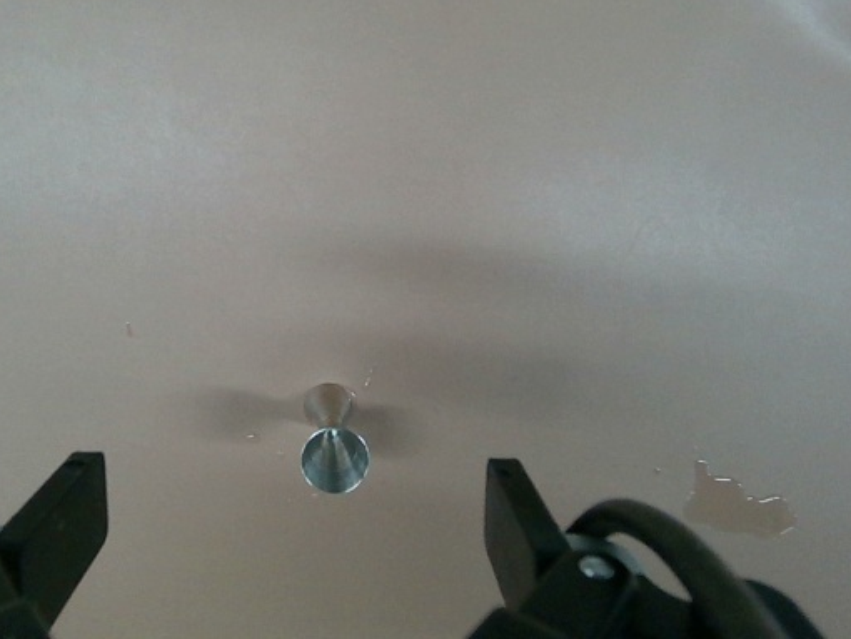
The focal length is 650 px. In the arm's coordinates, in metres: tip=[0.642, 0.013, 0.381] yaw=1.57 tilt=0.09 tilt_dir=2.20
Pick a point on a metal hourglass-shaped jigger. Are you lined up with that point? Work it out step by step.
Metal hourglass-shaped jigger: pixel (334, 454)
Where the gripper would land: (295, 302)
Gap right in the picture ≈ 0.026 m
Gap up in the picture ≈ -0.101 m
Picture right, in the arm's axes = (cos(yaw), sin(yaw)) = (cos(1.57), sin(1.57)) = (0.001, 1.000)
Picture up, in the arm's axes = (-sin(yaw), cos(yaw)) = (-1.000, 0.001)
Move = gap right × picture right + gap up × picture up = 0.026 × (0.001, 1.000) + (-0.101) × (-1.000, 0.001) = (0.101, 0.026) m
Target = tip + move = (0.642, 0.013) + (0.101, 0.026) = (0.743, 0.039) m
Length of the move = √(0.101² + 0.026²) = 0.104 m
Lined up (within 0.02 m)? 0.104 ≥ 0.02, so no
